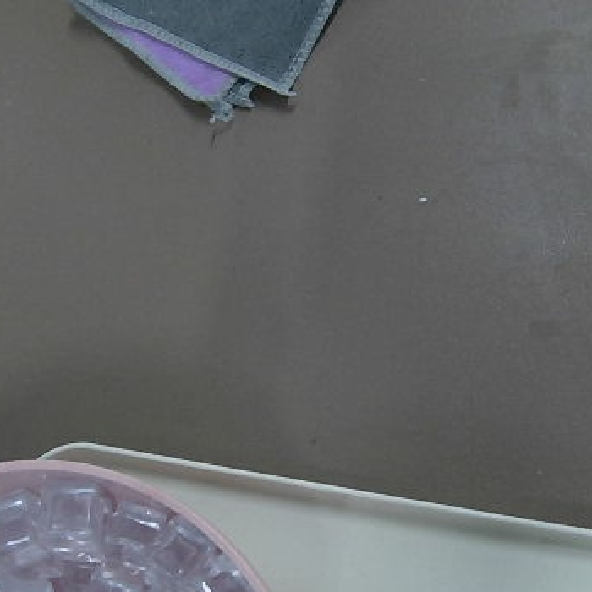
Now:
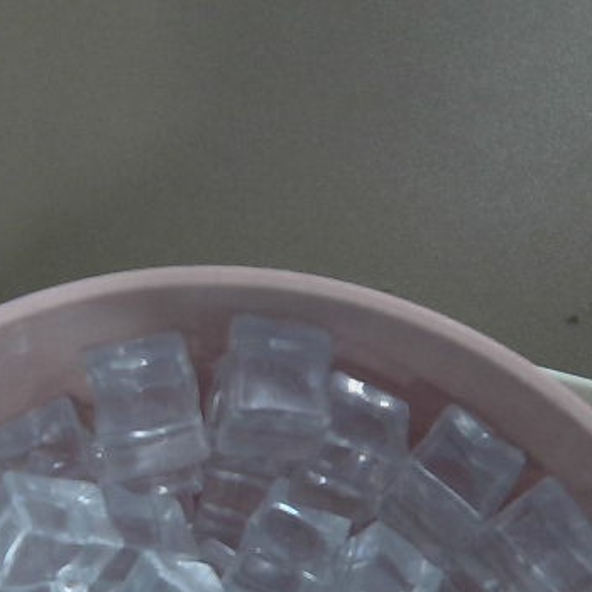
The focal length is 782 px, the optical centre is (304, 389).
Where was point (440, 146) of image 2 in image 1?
[226, 339]
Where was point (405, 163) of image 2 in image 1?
[205, 352]
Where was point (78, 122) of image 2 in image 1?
[8, 346]
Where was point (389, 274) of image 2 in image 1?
[200, 424]
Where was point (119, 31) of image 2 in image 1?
[29, 287]
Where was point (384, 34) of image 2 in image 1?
[188, 272]
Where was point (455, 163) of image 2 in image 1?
[236, 349]
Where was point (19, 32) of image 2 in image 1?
out of view
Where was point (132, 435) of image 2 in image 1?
[8, 547]
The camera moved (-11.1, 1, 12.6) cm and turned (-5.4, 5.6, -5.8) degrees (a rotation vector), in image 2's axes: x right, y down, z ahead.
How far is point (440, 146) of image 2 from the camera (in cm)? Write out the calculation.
Match in image 1: (226, 339)
Lens distortion: small
With the camera's turn undone = (226, 339) rotated by (5.4, -5.6, 5.8) degrees = (156, 251)
Disparity in x = 156 - 440 = -284 px
Pixels from centre = 156 - 304 = -148 px
Depth = (focal length * move right - pixels from centre * move ahead) / disparity = (782 * (-11.1) - (-148) * 12.6) / (-284) = (-8680.2 - (-1864.8)) / (-284) = -6815.4 / (-284) = 24.0 cm
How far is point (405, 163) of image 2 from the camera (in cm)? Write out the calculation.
Match in image 1: (205, 352)
Lens distortion: small
With the camera's turn undone = (205, 352) rotated by (5.4, -5.6, 5.8) degrees = (133, 262)
Disparity in x = 133 - 405 = -272 px
Pixels from centre = 133 - 304 = -171 px
Depth = (focal length * move right - pixels from centre * move ahead) / disparity = (782 * (-11.1) - (-171) * 12.6) / (-272) = (-8680.2 - (-2154.6)) / (-272) = -6525.6 / (-272) = 24.0 cm
